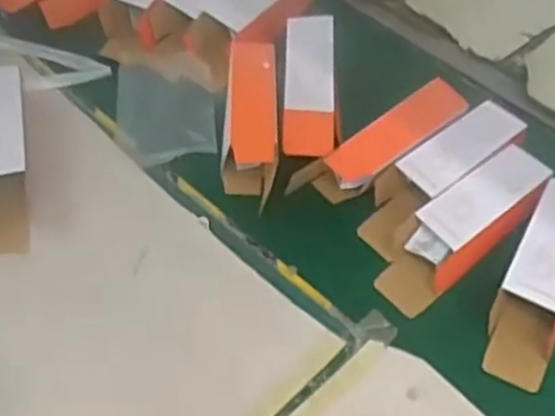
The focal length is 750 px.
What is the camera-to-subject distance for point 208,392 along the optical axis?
730mm

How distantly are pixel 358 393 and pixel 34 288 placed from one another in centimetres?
36.5

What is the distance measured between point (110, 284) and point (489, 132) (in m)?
0.480

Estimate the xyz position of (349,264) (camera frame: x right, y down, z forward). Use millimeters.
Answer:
(81, 63, 845)

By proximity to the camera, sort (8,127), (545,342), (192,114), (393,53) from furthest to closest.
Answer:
1. (393,53)
2. (192,114)
3. (8,127)
4. (545,342)

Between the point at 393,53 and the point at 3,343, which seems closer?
the point at 3,343

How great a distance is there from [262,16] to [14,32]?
1.130 ft

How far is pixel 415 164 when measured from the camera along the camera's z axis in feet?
2.871

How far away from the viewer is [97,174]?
903 mm

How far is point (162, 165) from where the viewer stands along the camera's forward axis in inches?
36.03

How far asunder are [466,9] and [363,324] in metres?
0.570

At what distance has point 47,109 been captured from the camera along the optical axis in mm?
960

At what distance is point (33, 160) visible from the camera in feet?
2.977

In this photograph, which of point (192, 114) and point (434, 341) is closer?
point (434, 341)

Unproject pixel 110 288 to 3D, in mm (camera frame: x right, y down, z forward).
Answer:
(-180, 86, 809)

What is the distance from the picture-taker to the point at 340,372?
755 mm

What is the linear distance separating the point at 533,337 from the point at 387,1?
564mm

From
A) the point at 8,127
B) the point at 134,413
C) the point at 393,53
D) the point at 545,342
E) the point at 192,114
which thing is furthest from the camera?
the point at 393,53

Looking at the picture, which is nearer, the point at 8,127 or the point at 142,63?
the point at 8,127

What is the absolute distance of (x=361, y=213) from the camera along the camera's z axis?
888 millimetres

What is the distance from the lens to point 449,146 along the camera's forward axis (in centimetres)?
89.0

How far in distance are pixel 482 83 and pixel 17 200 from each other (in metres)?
0.612

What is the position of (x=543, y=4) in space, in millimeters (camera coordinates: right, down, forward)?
(400, -306, 1117)
